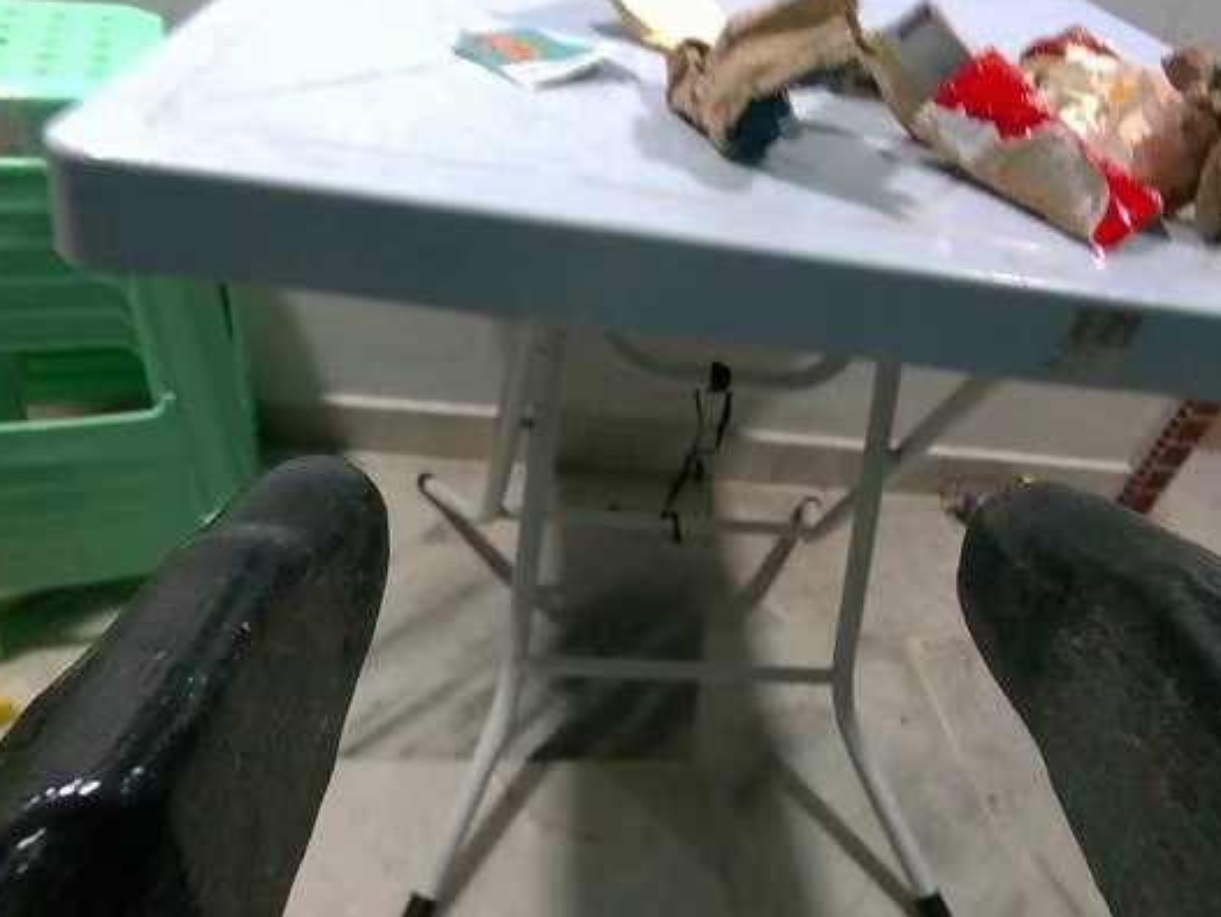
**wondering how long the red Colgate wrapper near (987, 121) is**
4.4 inches end to end.

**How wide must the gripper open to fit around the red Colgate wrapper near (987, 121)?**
Best guess: 1.6 inches.

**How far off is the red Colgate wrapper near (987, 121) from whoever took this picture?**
The depth is 17.1 inches.

